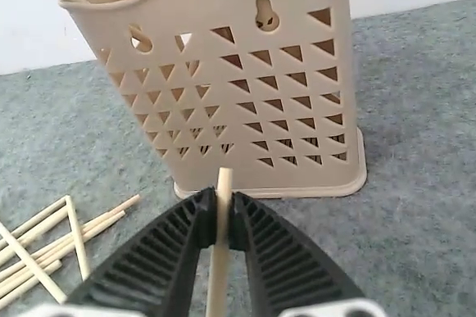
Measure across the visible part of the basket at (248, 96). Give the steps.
True span ≈ 13.2 cm
Edges: (113, 81), (350, 63)
Span in pixels = √((350 - 113)² + (81 - 63)²) = 238 px
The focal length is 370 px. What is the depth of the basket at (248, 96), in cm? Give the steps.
Depth = focal length · true span / span in pixels = 370 · 13.2 / 238 = 20.5 cm
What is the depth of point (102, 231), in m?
0.274
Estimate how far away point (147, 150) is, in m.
0.336
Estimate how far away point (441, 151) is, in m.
0.251
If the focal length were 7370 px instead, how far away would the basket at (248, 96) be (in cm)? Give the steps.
Depth = focal length · true span / span in pixels = 7370 · 13.2 / 238 = 408.8 cm
